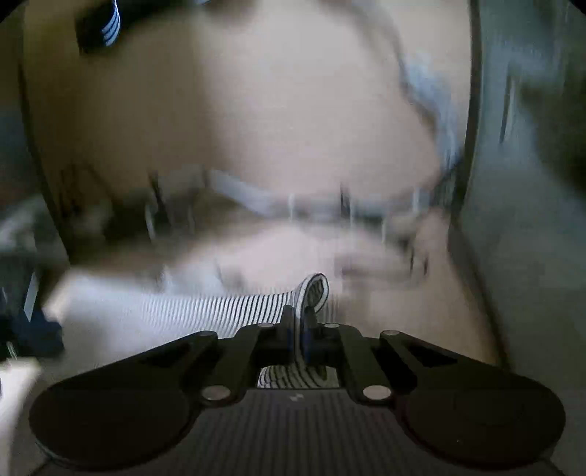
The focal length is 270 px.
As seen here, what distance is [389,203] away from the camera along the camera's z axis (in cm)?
32.2

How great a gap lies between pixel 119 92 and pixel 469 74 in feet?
1.452

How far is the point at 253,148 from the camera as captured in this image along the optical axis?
0.317m

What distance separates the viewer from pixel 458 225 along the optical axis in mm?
255

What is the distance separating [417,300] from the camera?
0.764 feet

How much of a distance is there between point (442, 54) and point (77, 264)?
567 mm

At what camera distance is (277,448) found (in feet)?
0.132

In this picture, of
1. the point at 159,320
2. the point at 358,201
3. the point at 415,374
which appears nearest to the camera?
the point at 415,374

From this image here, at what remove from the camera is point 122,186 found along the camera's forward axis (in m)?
0.373

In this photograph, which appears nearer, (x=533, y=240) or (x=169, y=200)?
(x=533, y=240)

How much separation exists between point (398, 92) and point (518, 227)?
0.195 meters

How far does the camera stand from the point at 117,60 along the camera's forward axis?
0.791 feet

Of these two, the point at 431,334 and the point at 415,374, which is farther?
the point at 431,334

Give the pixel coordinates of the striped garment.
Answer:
(220, 307)

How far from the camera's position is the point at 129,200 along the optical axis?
1.271ft

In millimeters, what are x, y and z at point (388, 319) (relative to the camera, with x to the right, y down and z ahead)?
(77, 59, 223)

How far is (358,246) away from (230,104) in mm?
223

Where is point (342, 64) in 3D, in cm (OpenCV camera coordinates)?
(4.7, -20.0, 24.3)
